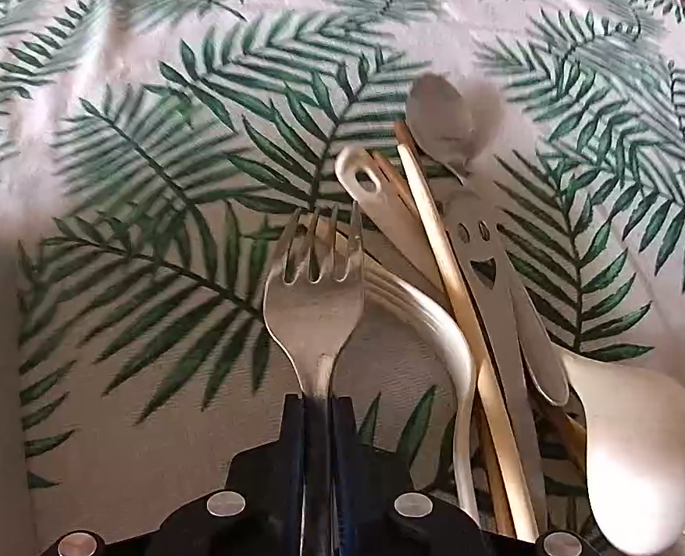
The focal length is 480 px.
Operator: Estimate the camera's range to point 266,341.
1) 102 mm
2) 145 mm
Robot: 2
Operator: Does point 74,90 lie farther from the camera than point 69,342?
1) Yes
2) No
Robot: 1
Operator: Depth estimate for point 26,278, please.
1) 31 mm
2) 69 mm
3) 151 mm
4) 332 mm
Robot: 3
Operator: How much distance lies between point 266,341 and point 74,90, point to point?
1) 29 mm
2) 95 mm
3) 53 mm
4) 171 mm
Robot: 4
